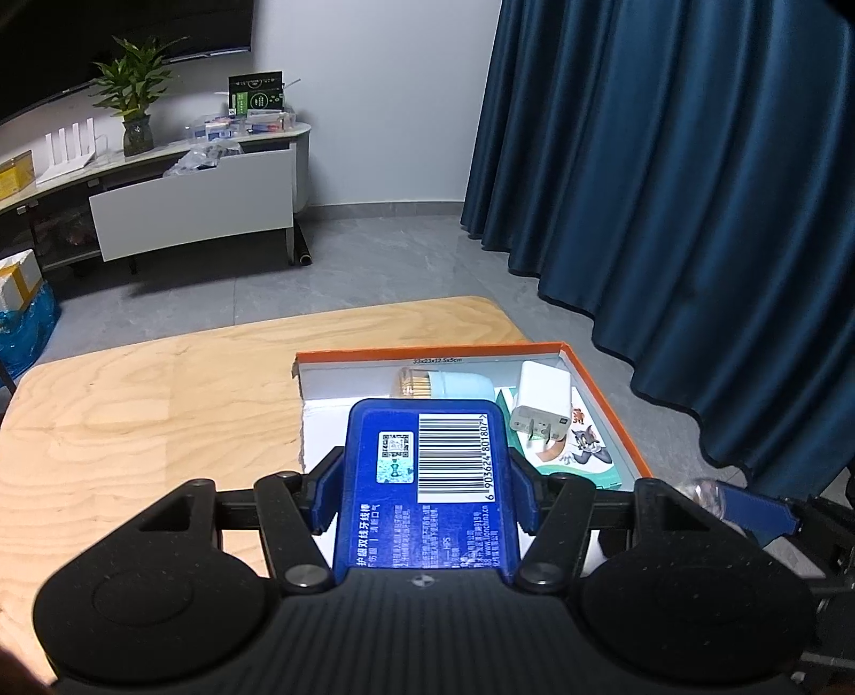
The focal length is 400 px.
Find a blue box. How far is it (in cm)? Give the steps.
Pixel: (428, 495)
Opposite edges: (343, 490), (511, 486)
Size in the image = sqrt((511 - 343)^2 + (490 - 486)^2) = 168 px
Physical size: about 5.2 cm
Distance from the camera = focal length * physical size / size in the image = 400 * 5.2 / 168 = 12.4 cm
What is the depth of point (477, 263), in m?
1.386
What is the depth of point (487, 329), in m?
0.405
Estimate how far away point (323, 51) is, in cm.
103.6
